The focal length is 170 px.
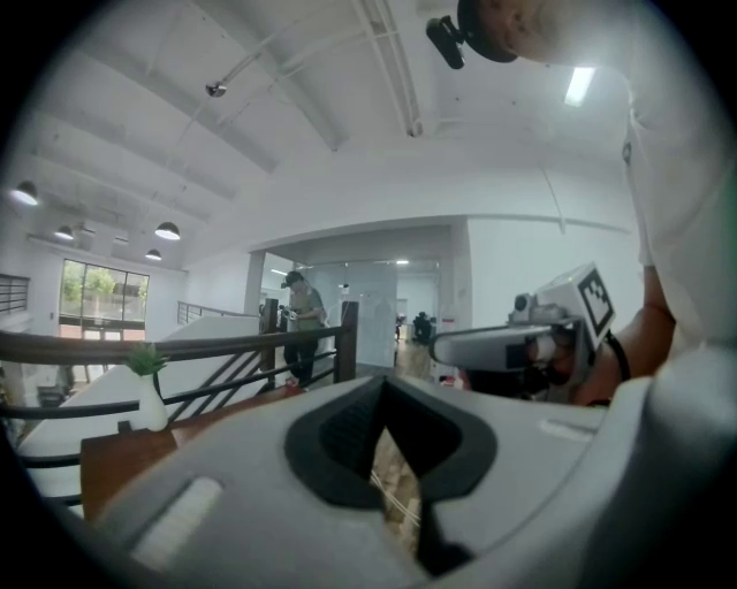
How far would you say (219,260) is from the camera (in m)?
3.568

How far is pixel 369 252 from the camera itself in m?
4.143

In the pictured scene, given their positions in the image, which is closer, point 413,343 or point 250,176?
point 250,176

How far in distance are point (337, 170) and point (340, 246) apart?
230.3 cm

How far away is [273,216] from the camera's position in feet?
8.459

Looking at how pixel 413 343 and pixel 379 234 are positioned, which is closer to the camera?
pixel 379 234

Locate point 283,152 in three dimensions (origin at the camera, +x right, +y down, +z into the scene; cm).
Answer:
(-166.9, -251.4, 245.4)

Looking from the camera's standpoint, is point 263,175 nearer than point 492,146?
No

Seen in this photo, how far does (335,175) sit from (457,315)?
9.310 feet

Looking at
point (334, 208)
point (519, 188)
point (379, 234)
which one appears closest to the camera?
point (519, 188)

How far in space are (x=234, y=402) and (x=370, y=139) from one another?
13.856 ft

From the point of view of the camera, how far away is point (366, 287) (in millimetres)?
4196

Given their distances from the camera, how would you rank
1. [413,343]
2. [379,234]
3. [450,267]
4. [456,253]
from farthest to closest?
[413,343] → [379,234] → [450,267] → [456,253]

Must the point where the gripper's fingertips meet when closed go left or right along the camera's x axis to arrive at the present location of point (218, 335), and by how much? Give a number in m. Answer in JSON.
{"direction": "left", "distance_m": 2.038}

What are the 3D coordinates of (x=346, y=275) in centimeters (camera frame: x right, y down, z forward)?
(-76.0, -37.4, 443.3)

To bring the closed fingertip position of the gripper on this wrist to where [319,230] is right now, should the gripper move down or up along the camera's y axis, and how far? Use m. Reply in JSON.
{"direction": "up", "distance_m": 0.845}

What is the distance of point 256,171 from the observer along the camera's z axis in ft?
9.097

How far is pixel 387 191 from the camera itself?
6.271ft

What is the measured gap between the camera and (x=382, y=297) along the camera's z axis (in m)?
4.034

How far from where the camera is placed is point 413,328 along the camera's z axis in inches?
235.17

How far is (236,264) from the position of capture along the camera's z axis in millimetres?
3271

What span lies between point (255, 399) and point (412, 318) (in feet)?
17.424

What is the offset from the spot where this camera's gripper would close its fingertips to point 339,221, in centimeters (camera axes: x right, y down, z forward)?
(-46.5, -91.9, 196.8)

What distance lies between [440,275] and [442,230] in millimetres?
1039

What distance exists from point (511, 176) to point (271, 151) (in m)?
3.775

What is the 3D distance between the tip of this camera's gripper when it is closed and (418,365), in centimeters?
418.8

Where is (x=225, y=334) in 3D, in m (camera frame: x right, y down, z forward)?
(-2.008, 0.594, 1.857)
